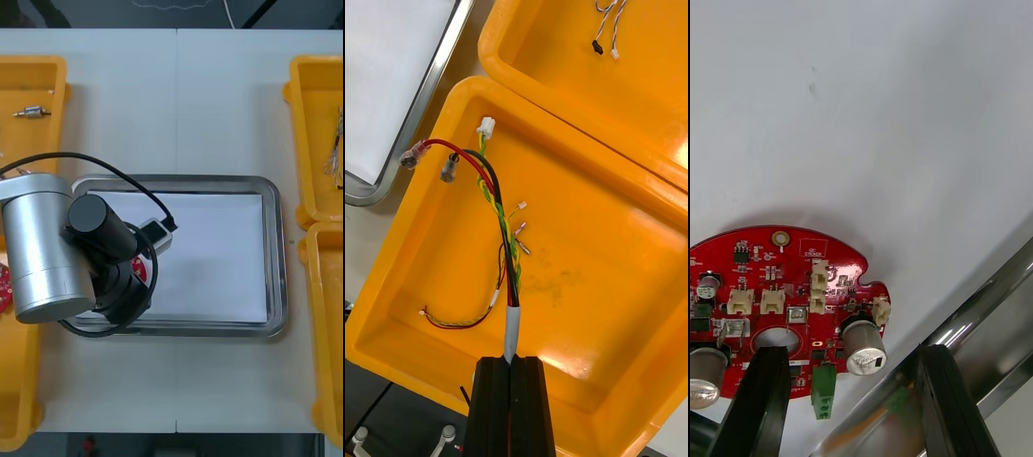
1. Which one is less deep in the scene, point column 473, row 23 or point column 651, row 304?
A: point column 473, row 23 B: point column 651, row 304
A
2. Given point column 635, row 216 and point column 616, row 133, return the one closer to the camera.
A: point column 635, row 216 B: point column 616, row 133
B
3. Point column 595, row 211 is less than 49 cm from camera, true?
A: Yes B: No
A
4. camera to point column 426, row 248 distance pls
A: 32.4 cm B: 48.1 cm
A
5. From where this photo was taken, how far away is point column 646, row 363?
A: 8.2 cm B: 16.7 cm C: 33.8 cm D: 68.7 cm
C
